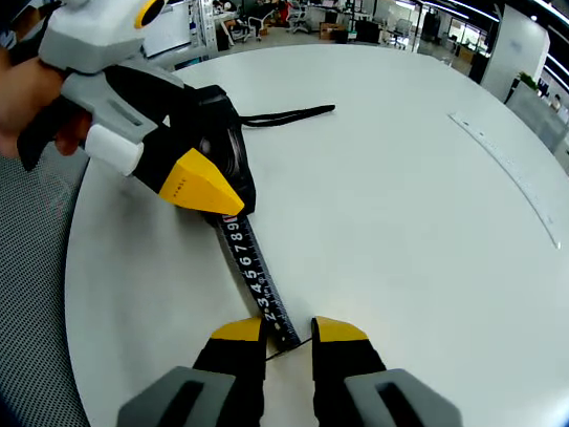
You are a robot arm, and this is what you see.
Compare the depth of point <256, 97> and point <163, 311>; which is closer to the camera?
point <163, 311>
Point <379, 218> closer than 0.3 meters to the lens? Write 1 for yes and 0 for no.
1
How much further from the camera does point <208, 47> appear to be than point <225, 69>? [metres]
0.349
